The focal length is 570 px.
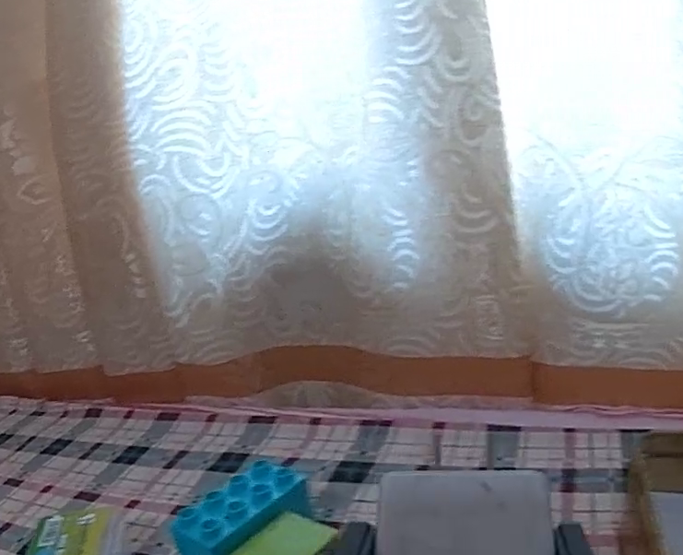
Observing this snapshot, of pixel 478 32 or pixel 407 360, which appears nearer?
pixel 478 32

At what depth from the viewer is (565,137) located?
317mm

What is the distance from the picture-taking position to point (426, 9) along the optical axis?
1.020 ft

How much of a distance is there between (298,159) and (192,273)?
0.112m

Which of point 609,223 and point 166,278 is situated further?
point 166,278

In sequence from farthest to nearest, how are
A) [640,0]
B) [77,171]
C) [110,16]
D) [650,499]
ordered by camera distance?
1. [77,171]
2. [110,16]
3. [640,0]
4. [650,499]

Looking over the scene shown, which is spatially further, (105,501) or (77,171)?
(77,171)

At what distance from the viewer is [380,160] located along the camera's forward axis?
1.184 ft

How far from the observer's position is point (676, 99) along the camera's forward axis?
0.280 metres

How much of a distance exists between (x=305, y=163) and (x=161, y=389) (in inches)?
8.56

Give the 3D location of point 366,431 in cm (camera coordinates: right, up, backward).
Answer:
(1.5, -10.1, -36.4)

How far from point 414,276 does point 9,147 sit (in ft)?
1.261

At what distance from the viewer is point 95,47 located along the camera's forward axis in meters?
0.377

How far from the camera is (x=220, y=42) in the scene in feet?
1.248

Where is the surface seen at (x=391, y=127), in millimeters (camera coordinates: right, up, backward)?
(28, 95, -348)

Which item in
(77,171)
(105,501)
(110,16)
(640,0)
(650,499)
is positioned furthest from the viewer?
(77,171)

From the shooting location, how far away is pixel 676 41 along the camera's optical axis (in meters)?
0.271

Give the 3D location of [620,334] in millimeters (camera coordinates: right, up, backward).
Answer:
(181, -33, -335)

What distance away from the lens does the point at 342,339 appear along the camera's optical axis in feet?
1.402

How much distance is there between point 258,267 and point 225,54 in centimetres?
16.4

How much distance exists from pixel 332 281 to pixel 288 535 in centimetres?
22.8

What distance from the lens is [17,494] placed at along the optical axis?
13.17 inches

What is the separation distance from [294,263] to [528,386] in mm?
198
